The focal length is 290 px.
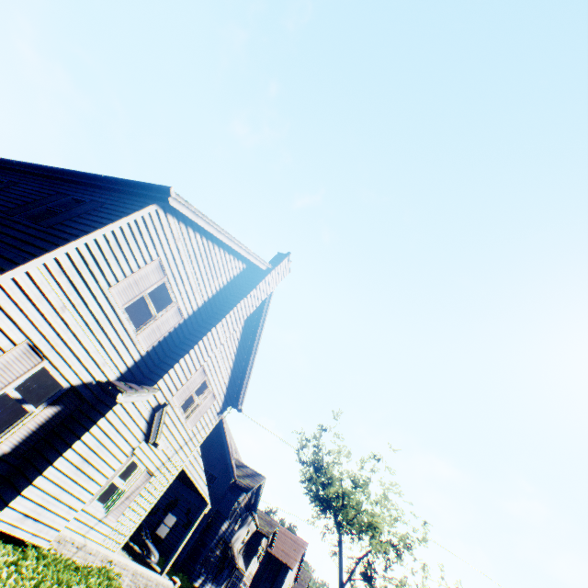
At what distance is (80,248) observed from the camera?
6.64m

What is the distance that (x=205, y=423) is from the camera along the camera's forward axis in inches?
510

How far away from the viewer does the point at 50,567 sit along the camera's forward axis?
7.41m

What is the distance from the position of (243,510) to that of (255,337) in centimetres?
2155

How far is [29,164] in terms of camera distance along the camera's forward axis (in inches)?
417

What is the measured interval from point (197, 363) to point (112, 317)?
3.53 m

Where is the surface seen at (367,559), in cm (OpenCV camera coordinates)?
(730, 2615, 2900)

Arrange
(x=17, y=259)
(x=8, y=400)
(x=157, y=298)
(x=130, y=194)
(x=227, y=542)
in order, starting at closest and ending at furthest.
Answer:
1. (x=17, y=259)
2. (x=8, y=400)
3. (x=130, y=194)
4. (x=157, y=298)
5. (x=227, y=542)

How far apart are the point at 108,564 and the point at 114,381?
273 inches

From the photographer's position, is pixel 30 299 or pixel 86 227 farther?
pixel 86 227

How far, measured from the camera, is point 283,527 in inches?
1935

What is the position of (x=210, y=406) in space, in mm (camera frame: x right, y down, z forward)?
(-3674, 4974, 12992)

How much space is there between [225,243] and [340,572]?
3492cm

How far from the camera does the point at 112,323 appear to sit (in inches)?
308

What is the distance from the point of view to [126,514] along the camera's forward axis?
10156mm

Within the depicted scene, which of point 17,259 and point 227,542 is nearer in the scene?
point 17,259

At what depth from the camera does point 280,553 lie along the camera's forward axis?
143 feet

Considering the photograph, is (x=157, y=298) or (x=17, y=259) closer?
(x=17, y=259)

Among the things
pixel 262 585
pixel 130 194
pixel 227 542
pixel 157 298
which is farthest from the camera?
pixel 262 585

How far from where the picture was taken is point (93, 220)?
24.3 feet

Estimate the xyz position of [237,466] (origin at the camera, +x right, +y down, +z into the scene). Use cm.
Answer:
(-532, 1620, 2766)

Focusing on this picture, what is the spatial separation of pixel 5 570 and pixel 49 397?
348cm

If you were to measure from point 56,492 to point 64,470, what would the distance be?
21.4 inches
